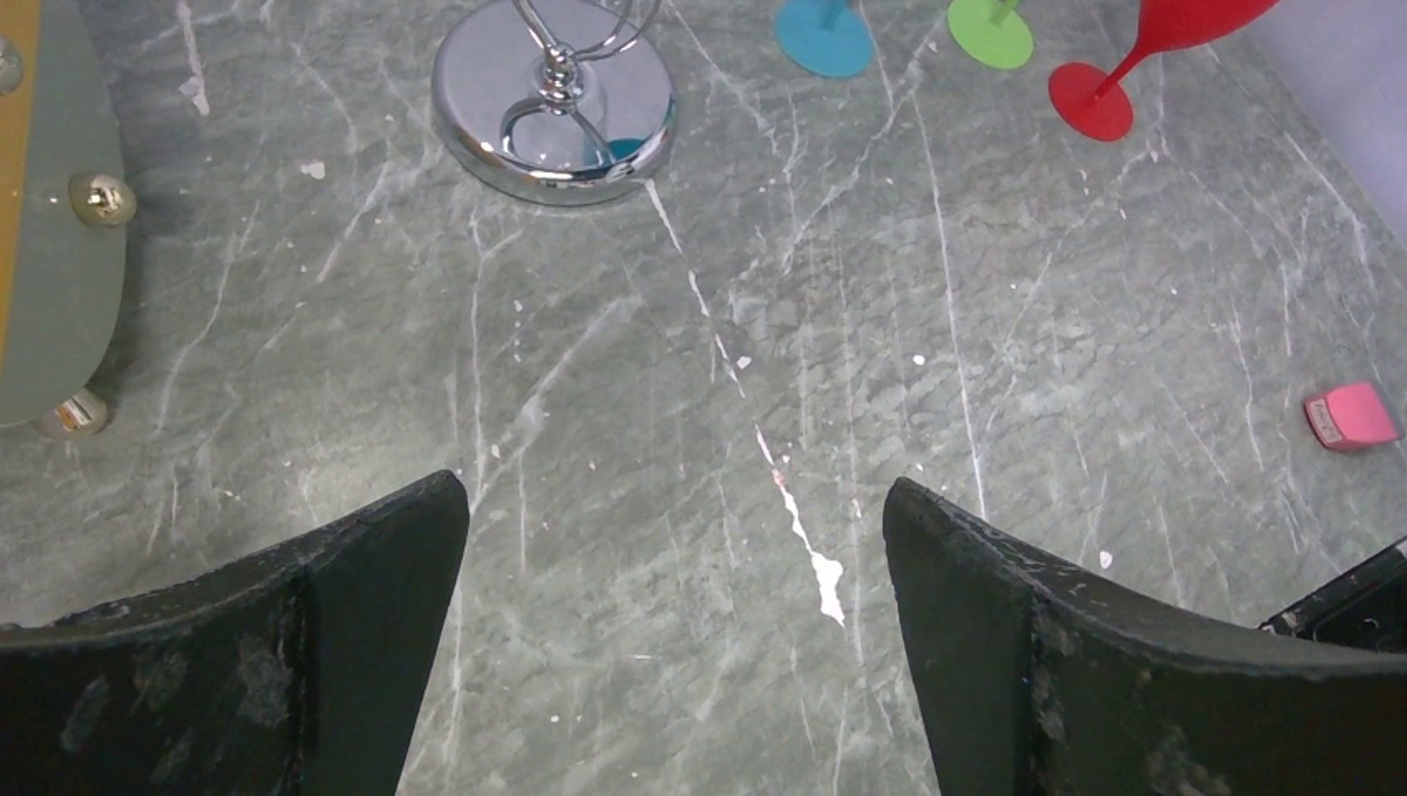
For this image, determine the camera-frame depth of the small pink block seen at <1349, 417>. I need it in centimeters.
The camera is 48.0 centimeters from the small pink block seen at <1349, 417>.
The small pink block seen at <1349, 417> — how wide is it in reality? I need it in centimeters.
It's about 4.7 centimeters across.
